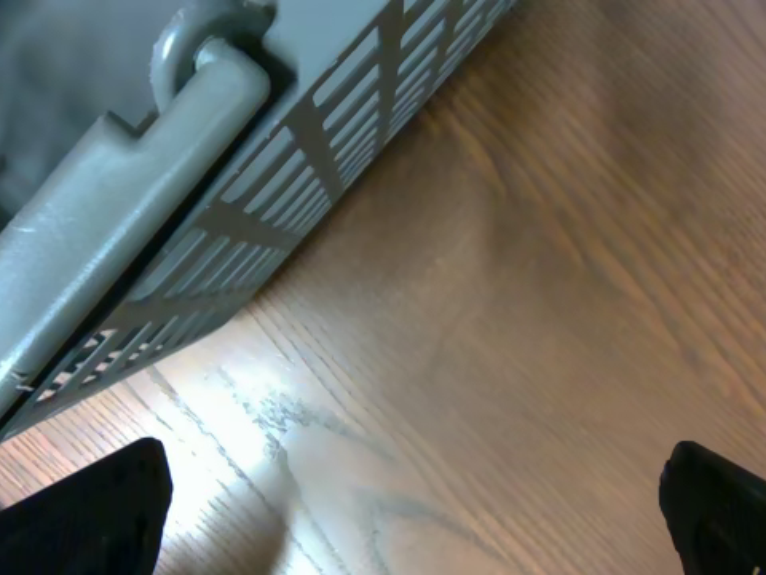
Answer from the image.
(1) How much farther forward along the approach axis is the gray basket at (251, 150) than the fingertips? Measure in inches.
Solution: Roughly 2.2 in
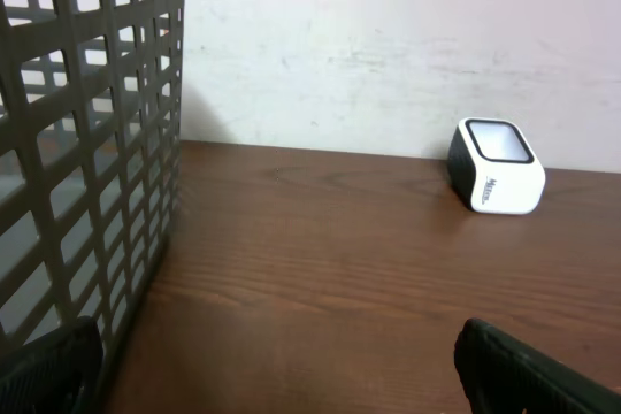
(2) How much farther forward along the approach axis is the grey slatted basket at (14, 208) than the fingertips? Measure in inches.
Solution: Roughly 1.3 in
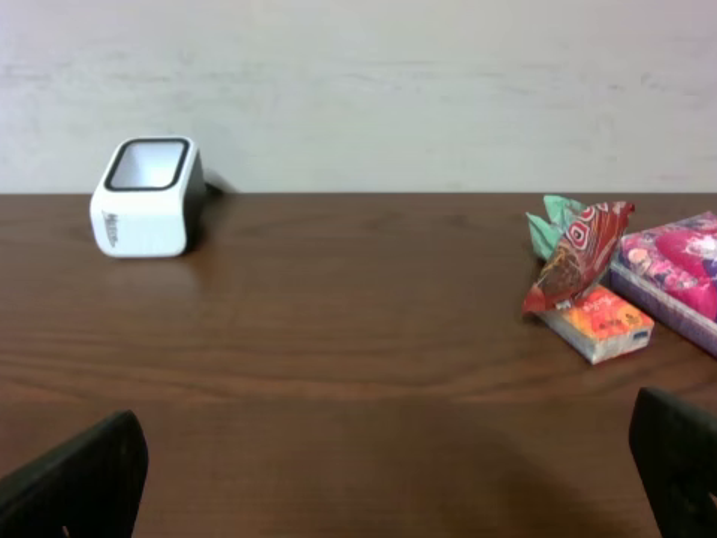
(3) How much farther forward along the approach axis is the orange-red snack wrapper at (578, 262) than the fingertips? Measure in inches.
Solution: Roughly 10.7 in
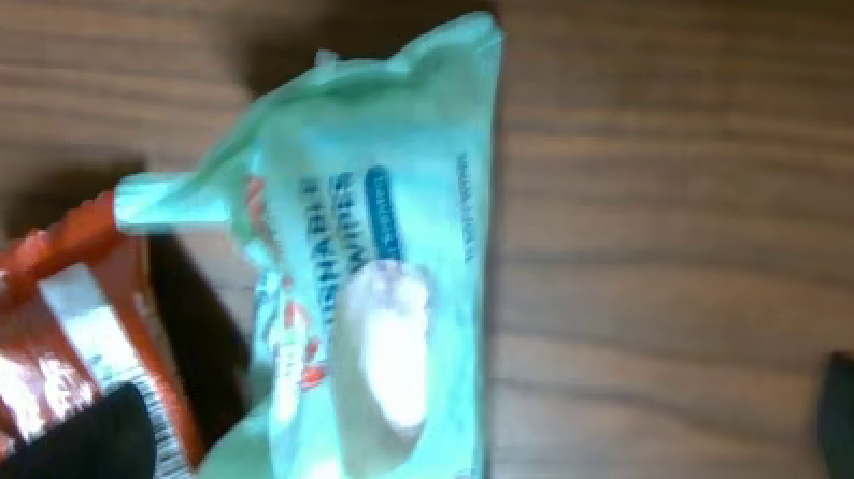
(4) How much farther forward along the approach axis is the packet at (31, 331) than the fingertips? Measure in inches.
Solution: Roughly 1.7 in
